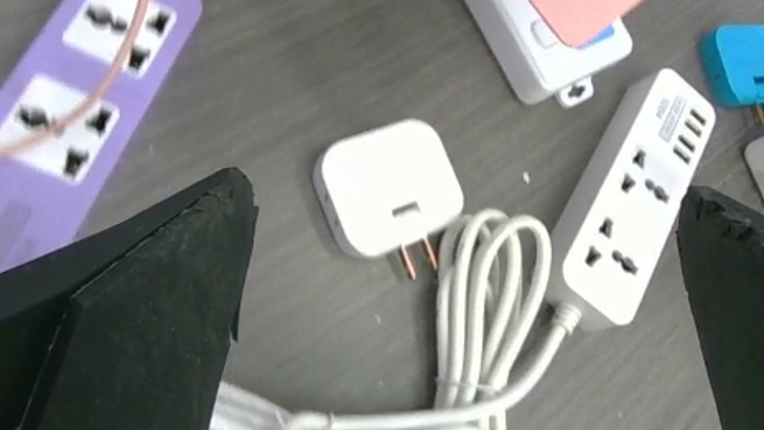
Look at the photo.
To avoid a collision with the purple power strip, should the gripper sidestep left or right? right
In this view, are the fingertips located to the right of the white square adapter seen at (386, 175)? (Y/N) Y
Would 5 inches of travel straight ahead put the fingertips short of the purple power strip? (Y/N) N
